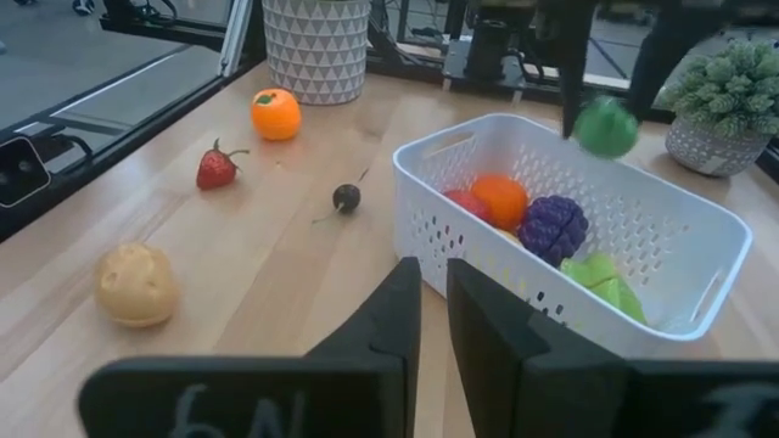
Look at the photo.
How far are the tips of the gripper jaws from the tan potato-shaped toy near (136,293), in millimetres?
197
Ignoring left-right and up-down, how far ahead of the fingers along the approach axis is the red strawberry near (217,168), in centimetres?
24.4
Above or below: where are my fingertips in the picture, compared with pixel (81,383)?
above
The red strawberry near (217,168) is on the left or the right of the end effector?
left
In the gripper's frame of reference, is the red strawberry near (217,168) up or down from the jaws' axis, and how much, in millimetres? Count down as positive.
27
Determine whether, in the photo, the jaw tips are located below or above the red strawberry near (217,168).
below
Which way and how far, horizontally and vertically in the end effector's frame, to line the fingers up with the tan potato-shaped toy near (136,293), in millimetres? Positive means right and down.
(-156, 66)
